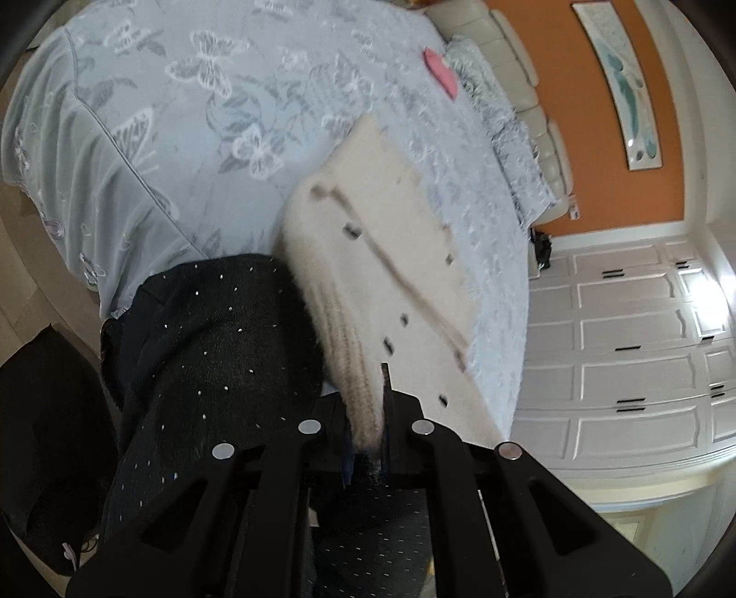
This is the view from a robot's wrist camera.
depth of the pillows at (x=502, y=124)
1.29 m
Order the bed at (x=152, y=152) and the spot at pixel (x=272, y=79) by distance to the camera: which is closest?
the bed at (x=152, y=152)
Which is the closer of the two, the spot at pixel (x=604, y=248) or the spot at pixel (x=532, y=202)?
the spot at pixel (x=532, y=202)
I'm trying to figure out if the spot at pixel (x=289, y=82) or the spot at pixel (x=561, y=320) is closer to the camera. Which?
the spot at pixel (x=289, y=82)
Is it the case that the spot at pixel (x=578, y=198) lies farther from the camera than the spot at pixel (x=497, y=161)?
yes
